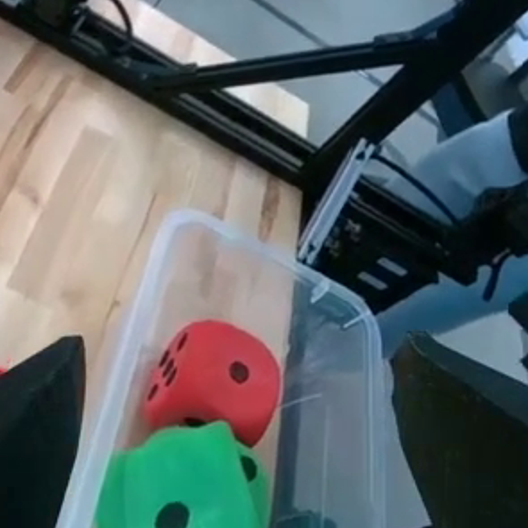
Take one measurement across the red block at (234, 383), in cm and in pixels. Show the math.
Actual span ≈ 10.0 cm
Endpoints: (154, 369), (279, 391)
Span in the image = √((279 − 154)² + (391 − 369)²) = 127 px
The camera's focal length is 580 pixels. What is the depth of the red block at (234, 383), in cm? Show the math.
Distance = focal length × actual span ÷ span in the image = 580 × 10.0 ÷ 127 = 45.7 cm
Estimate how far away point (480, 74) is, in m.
2.042
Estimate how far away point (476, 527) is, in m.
0.079
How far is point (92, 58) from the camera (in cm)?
64.1
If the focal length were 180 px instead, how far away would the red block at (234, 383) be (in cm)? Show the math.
Distance = focal length × actual span ÷ span in the image = 180 × 10.0 ÷ 127 = 14.2 cm
